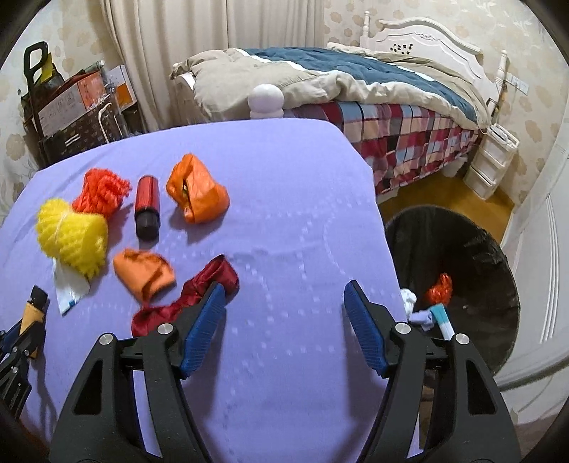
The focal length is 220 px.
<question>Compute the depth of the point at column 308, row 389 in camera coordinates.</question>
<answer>It's roughly 3.6 inches from the lens.</answer>
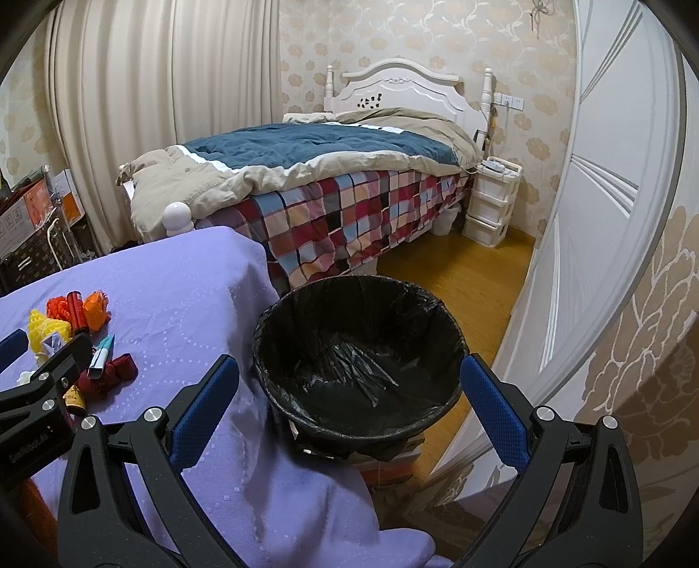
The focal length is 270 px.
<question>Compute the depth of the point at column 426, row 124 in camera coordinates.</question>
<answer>It's roughly 58.2 inches from the lens.</answer>
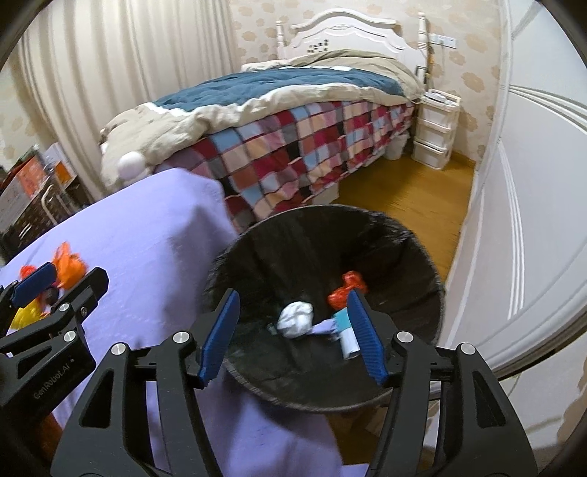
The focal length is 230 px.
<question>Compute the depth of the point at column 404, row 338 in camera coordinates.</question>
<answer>It's roughly 2.8 inches from the lens.</answer>
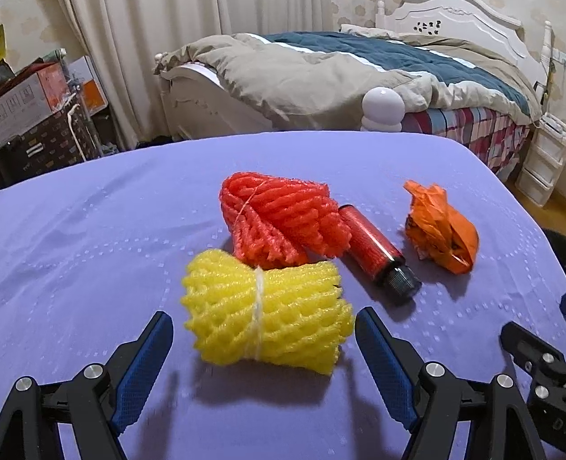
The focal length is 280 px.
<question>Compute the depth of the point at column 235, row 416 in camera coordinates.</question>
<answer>It's roughly 4.1 inches from the lens.</answer>
